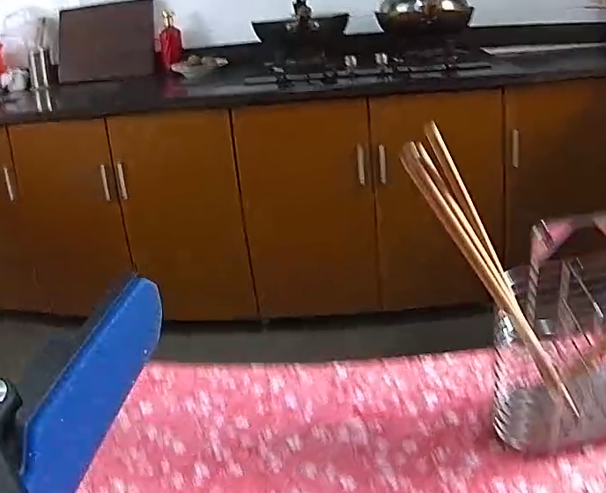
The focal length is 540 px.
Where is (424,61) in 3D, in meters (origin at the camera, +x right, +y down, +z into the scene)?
(0.367, -0.557, 1.550)

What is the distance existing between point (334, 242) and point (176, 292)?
0.522 metres

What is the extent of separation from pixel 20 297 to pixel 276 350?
933 millimetres

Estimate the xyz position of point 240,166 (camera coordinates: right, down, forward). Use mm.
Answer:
(-174, -215, 1482)

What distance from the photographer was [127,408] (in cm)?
47.9

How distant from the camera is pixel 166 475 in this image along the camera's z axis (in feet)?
1.325

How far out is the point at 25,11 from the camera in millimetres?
1842

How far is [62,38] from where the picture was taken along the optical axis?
184.6 centimetres

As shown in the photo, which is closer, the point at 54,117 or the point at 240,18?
the point at 54,117

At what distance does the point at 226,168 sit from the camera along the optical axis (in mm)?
1486

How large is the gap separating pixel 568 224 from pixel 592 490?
0.670ft

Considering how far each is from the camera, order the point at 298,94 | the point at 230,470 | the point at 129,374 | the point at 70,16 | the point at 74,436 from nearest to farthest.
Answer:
1. the point at 74,436
2. the point at 129,374
3. the point at 230,470
4. the point at 298,94
5. the point at 70,16

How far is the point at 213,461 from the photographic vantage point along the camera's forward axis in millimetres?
418

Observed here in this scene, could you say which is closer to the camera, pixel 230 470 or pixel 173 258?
pixel 230 470

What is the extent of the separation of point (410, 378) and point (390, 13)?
1.308 meters

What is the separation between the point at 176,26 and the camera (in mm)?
1864

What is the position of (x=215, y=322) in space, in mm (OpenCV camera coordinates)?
(-289, 255, 1773)

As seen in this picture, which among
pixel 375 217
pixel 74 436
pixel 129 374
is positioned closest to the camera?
pixel 74 436

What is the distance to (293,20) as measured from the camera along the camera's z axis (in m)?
1.459

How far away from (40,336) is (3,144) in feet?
2.076

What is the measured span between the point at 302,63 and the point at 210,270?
2.258 ft

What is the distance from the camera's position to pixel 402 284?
5.293ft

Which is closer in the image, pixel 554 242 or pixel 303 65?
pixel 554 242
